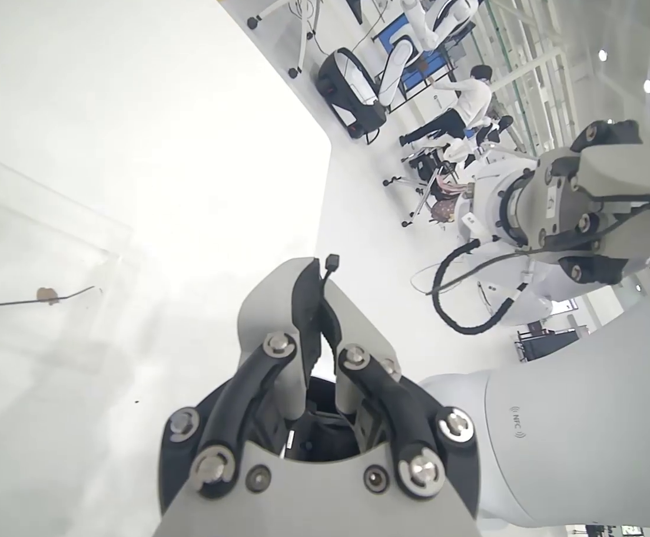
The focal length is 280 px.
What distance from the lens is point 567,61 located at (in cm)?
439.1

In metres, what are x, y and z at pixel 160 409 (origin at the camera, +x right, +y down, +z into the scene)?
(-0.130, 0.112, 0.210)

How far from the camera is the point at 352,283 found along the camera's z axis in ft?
6.338

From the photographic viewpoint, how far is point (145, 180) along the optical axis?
10.64 inches

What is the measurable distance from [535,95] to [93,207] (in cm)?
680.4

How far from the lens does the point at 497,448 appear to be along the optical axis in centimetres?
34.4

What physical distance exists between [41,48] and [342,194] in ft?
6.871

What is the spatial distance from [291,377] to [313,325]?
30mm

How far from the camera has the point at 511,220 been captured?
220 millimetres

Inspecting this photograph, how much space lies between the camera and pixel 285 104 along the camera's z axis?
1.824 feet

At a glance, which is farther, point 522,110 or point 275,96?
point 522,110

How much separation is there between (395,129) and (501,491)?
440.3 cm

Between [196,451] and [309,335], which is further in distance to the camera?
[309,335]

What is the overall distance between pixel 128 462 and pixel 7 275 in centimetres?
14.9

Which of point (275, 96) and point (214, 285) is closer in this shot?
point (214, 285)

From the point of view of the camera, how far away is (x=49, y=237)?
19.3 centimetres

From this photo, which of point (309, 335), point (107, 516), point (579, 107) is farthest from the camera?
point (579, 107)

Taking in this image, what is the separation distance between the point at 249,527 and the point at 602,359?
17.48 inches

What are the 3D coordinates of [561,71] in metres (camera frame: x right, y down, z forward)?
(3.945, -3.300, 4.518)

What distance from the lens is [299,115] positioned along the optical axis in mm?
587

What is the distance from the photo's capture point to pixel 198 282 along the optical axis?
0.915 feet

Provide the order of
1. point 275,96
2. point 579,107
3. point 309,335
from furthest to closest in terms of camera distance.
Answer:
point 579,107 > point 275,96 > point 309,335

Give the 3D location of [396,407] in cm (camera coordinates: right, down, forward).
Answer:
(1.8, 3.5, 7.0)
